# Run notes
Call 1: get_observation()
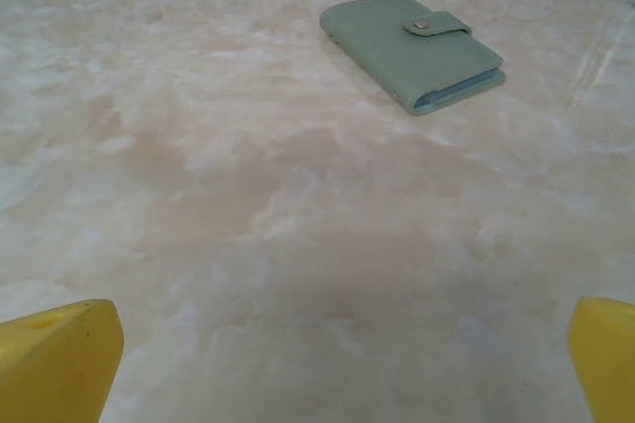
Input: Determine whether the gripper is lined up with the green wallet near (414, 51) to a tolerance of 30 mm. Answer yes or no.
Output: no
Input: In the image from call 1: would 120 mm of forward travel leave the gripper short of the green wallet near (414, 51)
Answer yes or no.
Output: yes
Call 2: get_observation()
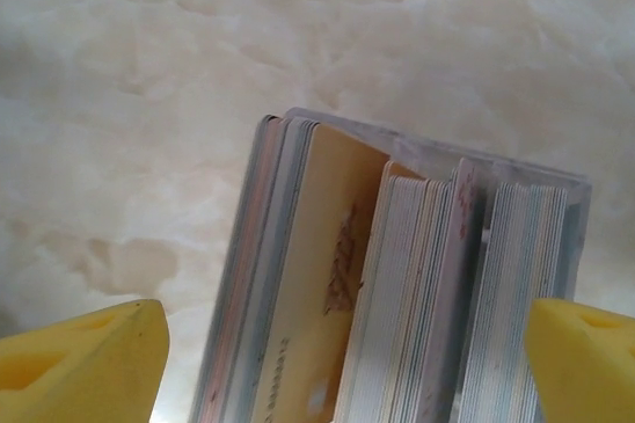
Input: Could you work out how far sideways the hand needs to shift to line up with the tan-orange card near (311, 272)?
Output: left 10 mm
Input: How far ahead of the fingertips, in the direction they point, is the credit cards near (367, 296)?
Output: 26 mm
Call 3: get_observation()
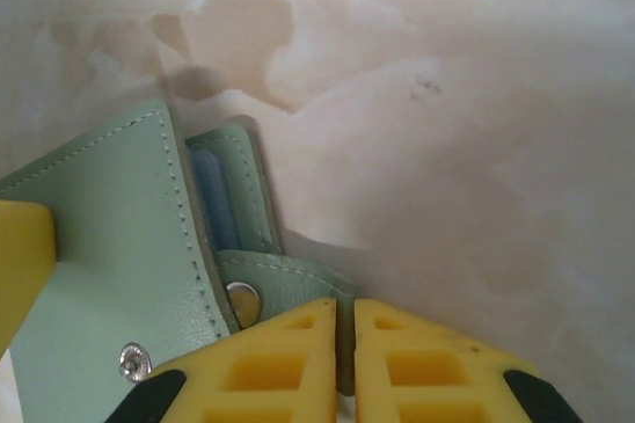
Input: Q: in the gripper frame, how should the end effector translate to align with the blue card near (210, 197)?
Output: left 31 mm, up 18 mm
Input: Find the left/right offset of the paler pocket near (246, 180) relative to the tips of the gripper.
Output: left 23 mm
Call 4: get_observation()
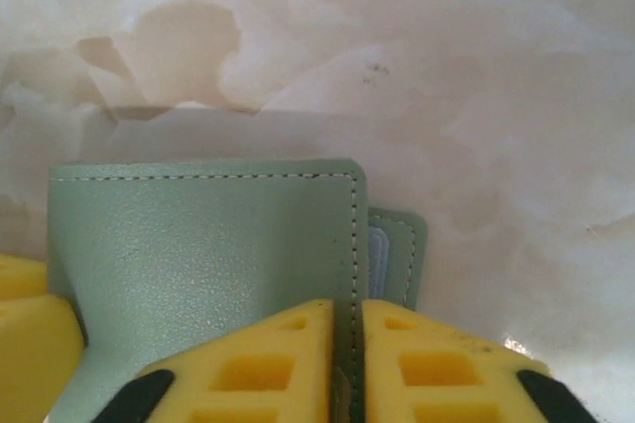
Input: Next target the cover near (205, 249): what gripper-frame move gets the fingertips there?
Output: left 29 mm, up 13 mm, forward 7 mm
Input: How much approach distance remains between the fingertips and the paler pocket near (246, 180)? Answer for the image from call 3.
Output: 22 mm
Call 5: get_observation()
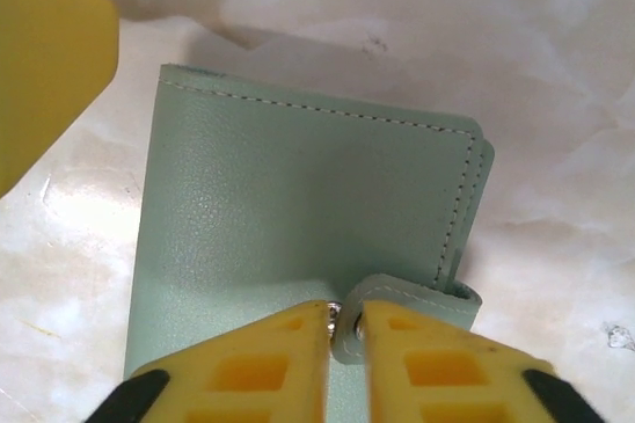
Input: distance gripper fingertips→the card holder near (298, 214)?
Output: 25 mm
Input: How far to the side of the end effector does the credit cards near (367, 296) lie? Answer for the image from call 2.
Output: right 6 mm
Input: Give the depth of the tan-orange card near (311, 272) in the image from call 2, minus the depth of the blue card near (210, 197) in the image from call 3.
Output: 21 mm
